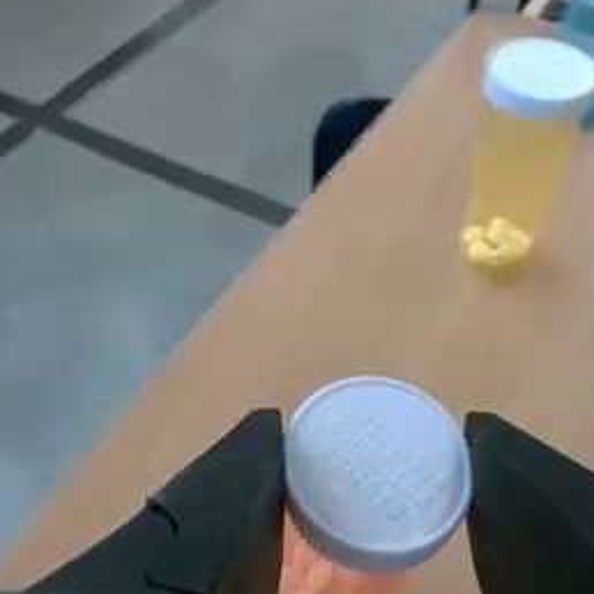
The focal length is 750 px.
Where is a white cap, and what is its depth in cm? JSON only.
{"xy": [376, 443], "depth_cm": 10.3}
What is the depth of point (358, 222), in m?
0.225
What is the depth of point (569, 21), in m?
0.243
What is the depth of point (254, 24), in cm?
211.0
